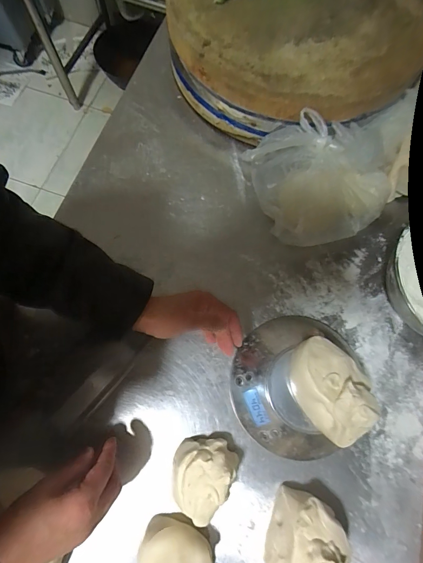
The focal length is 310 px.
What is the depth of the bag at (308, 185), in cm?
49.9
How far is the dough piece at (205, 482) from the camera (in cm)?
40.1
